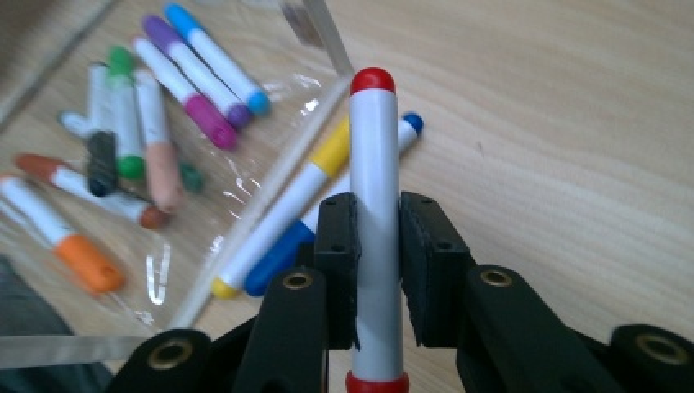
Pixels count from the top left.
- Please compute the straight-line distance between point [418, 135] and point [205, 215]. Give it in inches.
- 5.4 in
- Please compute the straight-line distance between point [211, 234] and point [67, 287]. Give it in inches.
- 3.9 in
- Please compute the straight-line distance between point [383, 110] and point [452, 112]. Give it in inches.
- 4.4 in
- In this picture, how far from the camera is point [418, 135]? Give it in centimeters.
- 20.7 cm
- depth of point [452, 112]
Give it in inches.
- 8.4 in
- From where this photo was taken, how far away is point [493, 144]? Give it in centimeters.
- 20.2 cm
